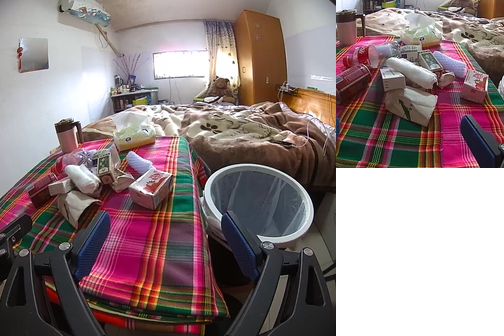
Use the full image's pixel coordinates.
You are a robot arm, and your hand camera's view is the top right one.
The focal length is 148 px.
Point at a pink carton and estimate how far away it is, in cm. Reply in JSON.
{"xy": [474, 85], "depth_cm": 26.6}
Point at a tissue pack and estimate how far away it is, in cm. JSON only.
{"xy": [421, 34], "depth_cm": 49.3}
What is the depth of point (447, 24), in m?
0.980
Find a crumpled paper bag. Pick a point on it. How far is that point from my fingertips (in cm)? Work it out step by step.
Where the fingertips would meet: at (401, 112), depth: about 13.1 cm
Crumpled paper bag: at (411, 104), depth: about 23.0 cm
Ahead = object depth - fingertip depth = 23.0 - 13.1 = 9.9 cm
Right of the fingertips: about 1.6 cm
Down from the fingertips: about 1.4 cm
Distance = sqrt(ahead^2 + right^2 + down^2) = sqrt(9.9^2 + 1.6^2 + 1.4^2) = 10.1 cm
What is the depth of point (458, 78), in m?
0.343
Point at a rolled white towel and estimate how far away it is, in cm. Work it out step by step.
Position in the image: (412, 70)
Edges: (388, 58), (434, 83)
Apparent size = sqrt((434 - 388)^2 + (83 - 58)^2) = 52 px
Actual size: about 9.9 cm
Depth = focal length * actual size / apparent size = 148 * 9.9 / 52 = 28.2 cm
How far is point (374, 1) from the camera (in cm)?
239.9
